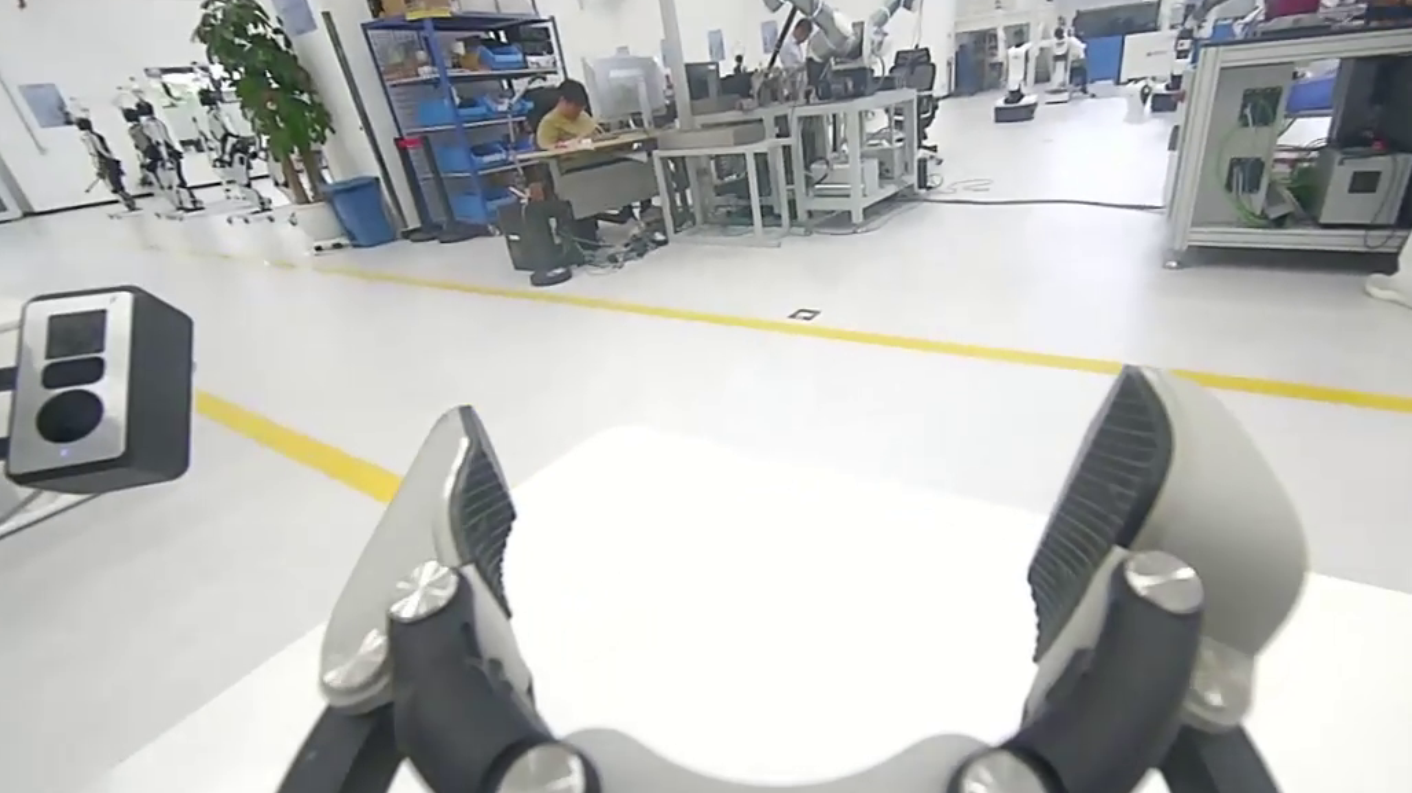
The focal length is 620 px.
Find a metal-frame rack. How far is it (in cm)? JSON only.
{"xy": [459, 118], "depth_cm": 471.9}
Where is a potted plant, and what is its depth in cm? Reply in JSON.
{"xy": [246, 43], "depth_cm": 443.9}
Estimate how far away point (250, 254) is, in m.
5.022
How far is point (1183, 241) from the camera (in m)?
2.774
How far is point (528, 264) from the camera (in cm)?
391.0
